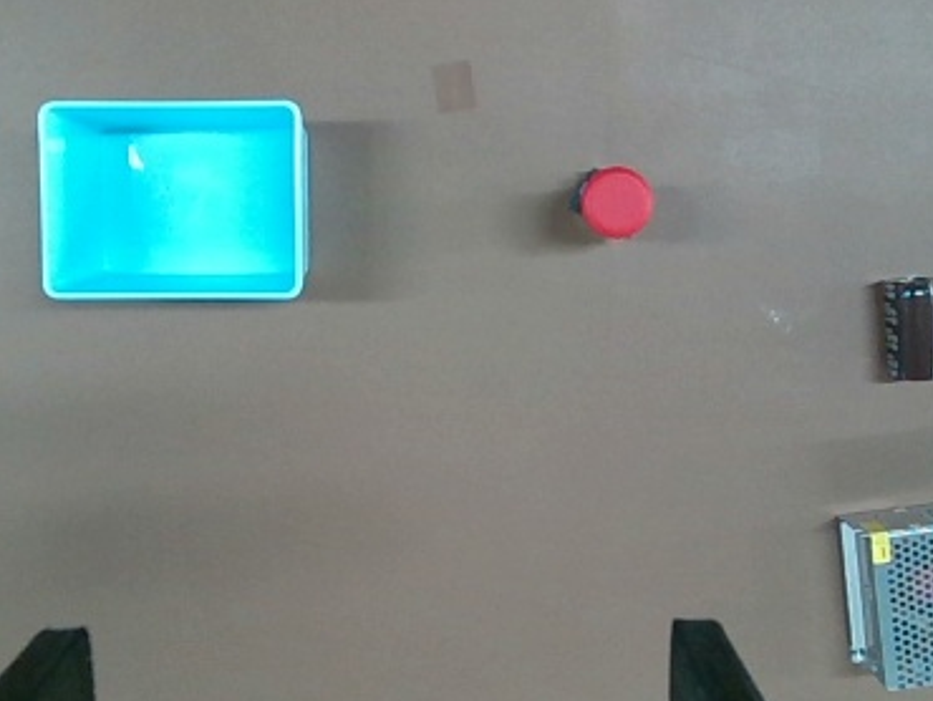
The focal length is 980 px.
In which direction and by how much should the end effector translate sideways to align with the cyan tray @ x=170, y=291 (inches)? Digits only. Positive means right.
-5.9
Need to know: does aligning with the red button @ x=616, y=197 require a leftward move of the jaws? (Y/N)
N
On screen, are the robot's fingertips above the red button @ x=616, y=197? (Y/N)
N
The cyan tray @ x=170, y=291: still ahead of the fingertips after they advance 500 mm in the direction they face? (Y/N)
N
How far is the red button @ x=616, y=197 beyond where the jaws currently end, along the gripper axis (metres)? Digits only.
0.371
